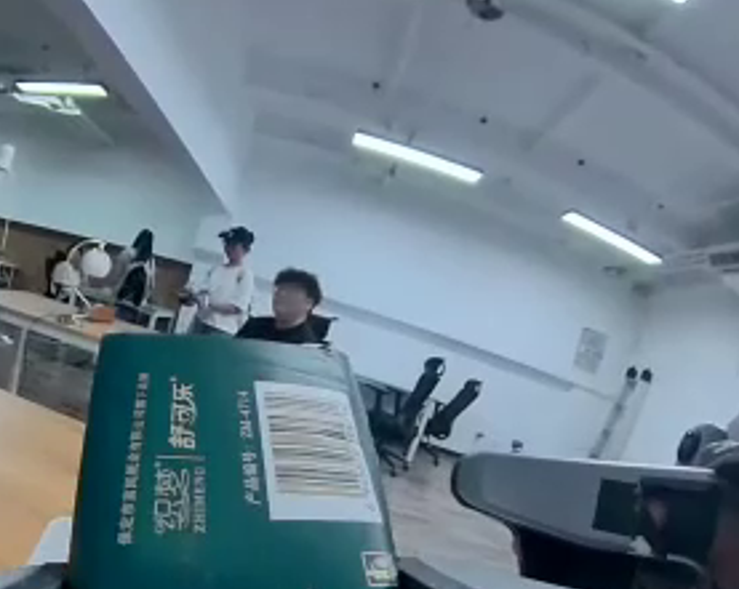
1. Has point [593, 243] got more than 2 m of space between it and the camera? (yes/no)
yes
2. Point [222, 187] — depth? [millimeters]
4213 mm
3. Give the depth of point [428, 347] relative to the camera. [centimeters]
519.6 cm
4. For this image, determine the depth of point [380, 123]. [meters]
4.161 m
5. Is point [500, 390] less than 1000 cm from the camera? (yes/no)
yes
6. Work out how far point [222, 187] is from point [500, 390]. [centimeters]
422.0 cm
